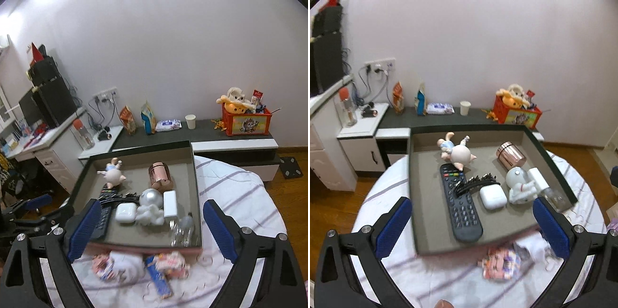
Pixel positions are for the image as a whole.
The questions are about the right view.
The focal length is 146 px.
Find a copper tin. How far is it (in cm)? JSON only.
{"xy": [510, 155], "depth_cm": 29.0}
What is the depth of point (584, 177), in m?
1.42
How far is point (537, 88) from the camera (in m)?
1.08
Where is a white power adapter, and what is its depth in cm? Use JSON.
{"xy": [493, 196], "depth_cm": 23.8}
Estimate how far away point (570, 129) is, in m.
1.53
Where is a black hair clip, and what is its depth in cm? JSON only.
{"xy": [474, 183], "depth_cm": 25.0}
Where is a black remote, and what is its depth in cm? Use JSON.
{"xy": [460, 201], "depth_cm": 22.4}
